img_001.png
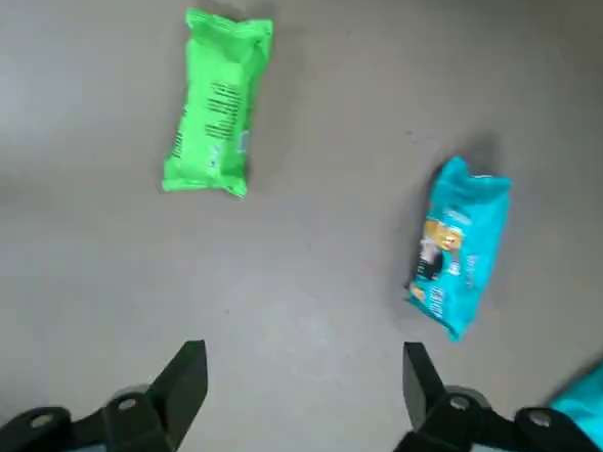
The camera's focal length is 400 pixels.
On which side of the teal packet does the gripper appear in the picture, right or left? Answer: left
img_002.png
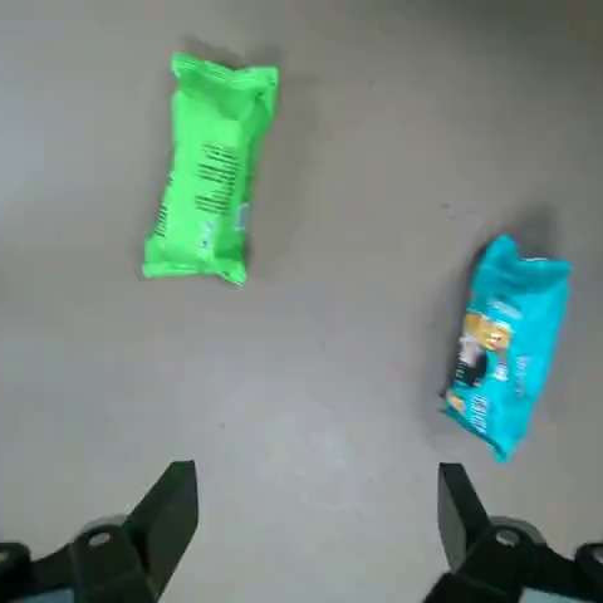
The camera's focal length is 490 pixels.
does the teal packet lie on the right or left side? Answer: right
